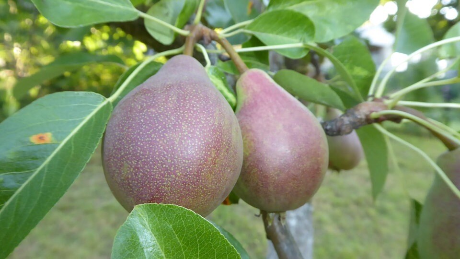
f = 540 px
**Question:** Range to the unripe small pear at column 343, row 147?
**Answer:** 0.437 m

**Question:** Say the depth of the pear stem at column 228, row 50.
**Answer:** 0.303 m

**Question:** Please tell me the depth of the green leaf at column 60, row 69 as seen from the camera.
**Answer:** 0.384 m

**Question:** Work out how far the pear at column 173, row 141 is from the camera's viewpoint.
**Answer:** 0.241 m

